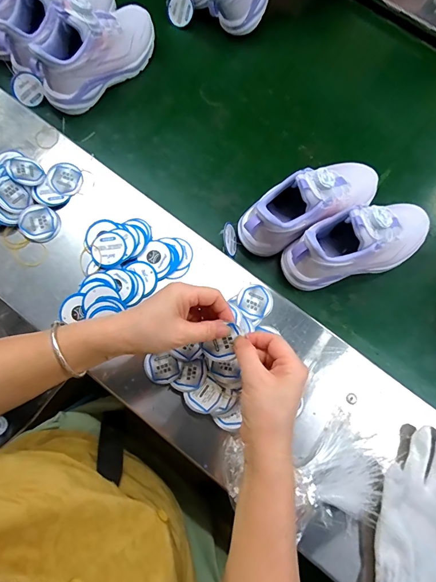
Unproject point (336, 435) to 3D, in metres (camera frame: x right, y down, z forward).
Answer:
(0.141, 0.174, 0.432)

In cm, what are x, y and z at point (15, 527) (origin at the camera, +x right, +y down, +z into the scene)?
(-13.6, 15.8, 22.5)

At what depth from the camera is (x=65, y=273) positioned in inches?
17.63

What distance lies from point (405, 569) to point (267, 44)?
0.776m

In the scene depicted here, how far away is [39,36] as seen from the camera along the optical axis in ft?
1.589

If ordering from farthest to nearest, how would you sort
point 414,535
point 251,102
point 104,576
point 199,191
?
point 251,102, point 199,191, point 414,535, point 104,576

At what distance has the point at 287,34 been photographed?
0.642 m

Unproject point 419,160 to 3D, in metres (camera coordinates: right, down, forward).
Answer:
(0.326, -0.212, 0.600)

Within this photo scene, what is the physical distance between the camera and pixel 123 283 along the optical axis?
1.488 feet

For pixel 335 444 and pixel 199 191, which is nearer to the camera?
pixel 335 444

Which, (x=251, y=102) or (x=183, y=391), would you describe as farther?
(x=251, y=102)

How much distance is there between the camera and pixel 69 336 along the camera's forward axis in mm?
331

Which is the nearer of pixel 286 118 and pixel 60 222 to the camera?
pixel 60 222

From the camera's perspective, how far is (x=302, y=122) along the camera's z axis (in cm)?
58.9

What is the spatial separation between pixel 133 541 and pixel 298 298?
1.167 feet

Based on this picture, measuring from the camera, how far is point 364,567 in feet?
1.356

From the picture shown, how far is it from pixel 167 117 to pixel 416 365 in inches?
20.76

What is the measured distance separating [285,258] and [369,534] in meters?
0.347

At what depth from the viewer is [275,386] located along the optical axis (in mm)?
324

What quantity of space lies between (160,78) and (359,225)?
41.6 cm

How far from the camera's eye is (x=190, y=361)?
0.433 metres

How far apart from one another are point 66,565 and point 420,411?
17.29 inches

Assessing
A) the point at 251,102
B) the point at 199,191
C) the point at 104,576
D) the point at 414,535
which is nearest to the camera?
the point at 104,576
